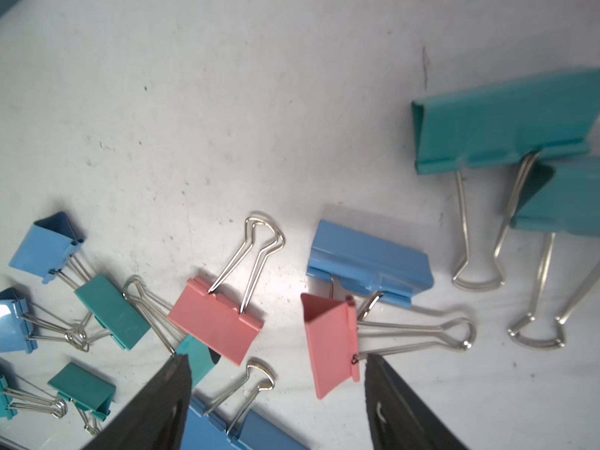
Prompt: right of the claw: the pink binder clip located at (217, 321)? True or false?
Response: false

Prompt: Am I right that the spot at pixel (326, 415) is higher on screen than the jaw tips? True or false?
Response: false

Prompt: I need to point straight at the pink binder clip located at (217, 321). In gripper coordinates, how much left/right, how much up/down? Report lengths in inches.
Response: 1.4 in left, then 0.9 in down

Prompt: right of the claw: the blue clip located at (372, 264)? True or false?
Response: true

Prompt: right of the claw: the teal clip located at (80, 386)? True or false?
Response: false

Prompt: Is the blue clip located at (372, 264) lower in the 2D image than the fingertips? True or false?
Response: false

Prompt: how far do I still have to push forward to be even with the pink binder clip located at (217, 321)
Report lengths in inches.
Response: approx. 1.8 in

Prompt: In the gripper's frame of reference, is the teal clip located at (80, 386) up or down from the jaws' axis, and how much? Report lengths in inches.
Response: 4.7 in down

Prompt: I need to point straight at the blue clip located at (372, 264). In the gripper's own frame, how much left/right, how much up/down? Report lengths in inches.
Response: 1.6 in right, then 1.0 in up

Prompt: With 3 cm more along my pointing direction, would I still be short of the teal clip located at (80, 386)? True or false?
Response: true

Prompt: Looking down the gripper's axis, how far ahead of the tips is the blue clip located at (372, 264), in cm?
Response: approx. 2.9 cm

